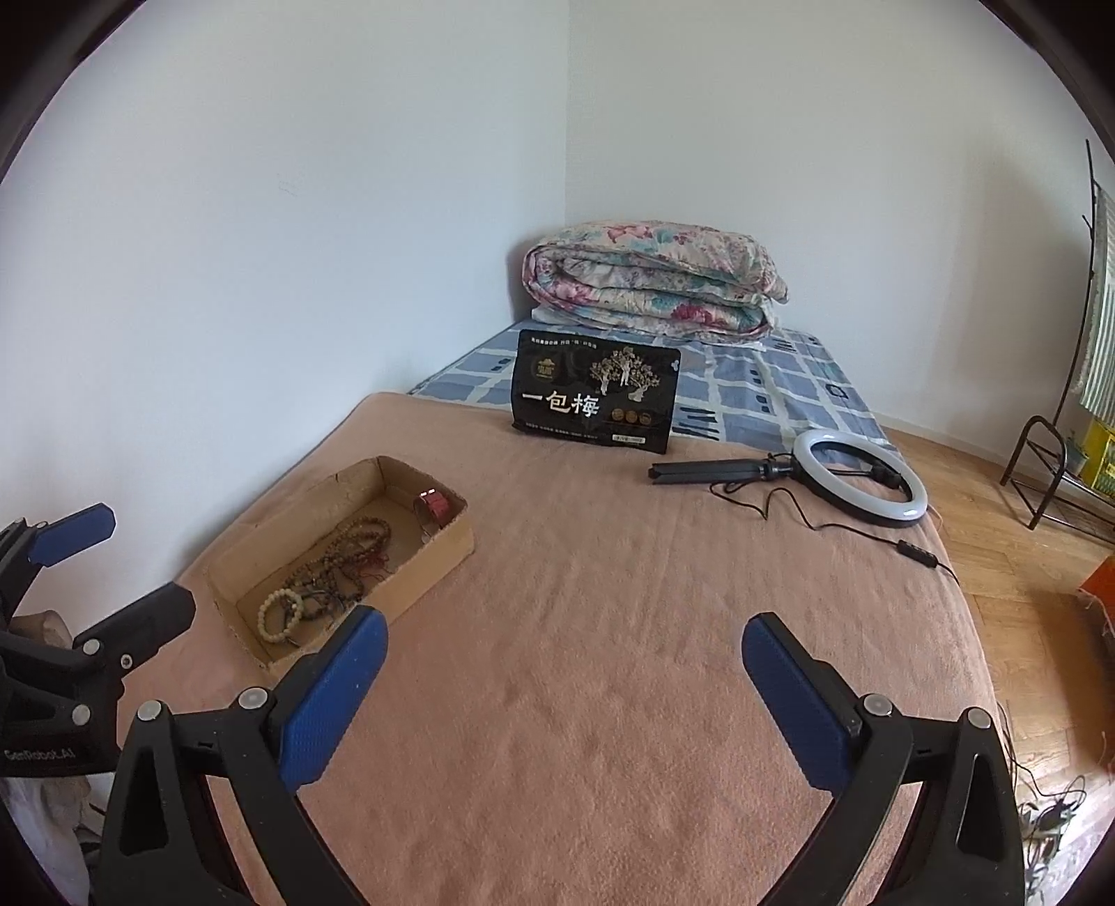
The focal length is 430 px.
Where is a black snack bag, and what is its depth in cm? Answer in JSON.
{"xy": [575, 388], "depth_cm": 60.2}
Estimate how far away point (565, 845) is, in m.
0.21
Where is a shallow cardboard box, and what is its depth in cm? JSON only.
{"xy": [381, 486], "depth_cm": 50.4}
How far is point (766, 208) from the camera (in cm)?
118.2
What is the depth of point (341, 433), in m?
0.64
